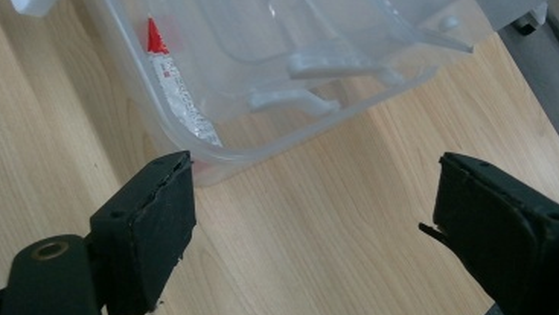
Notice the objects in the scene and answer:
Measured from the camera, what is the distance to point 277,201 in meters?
0.256

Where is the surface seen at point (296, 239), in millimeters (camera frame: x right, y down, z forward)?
(13, 63, 254)

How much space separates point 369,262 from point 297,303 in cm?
7.1

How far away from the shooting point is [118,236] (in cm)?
6.4

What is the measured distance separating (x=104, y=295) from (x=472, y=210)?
8.5cm

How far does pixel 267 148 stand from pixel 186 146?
3.6 centimetres

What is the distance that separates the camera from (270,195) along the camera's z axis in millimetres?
255

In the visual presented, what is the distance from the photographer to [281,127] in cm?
27.3

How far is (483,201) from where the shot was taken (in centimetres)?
7.7

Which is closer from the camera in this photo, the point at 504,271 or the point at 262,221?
the point at 504,271

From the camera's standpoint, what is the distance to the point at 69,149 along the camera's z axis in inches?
8.35

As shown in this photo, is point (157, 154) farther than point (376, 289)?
No

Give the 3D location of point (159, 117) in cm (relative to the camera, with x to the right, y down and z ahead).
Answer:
(-5.3, -1.7, 14.6)

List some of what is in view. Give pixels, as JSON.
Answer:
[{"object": "red cap", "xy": [156, 40]}]

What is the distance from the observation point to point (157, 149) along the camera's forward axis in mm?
233

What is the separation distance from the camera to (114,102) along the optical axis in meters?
0.230

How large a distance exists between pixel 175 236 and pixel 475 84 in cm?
41.7
